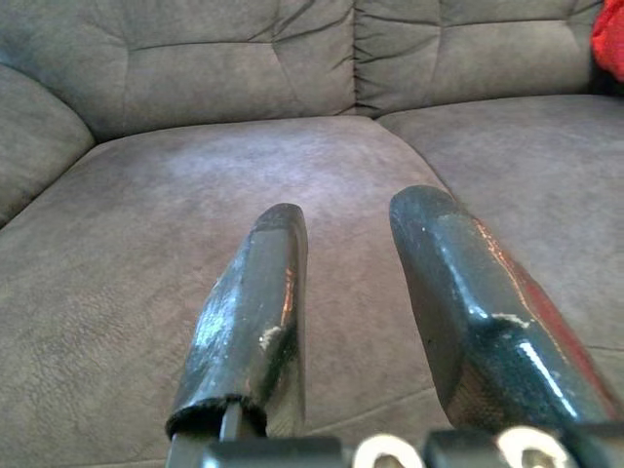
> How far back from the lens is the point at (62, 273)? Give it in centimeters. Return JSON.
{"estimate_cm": 30.2}
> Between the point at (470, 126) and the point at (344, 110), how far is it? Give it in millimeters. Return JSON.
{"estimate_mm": 221}
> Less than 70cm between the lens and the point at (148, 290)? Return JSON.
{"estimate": true}
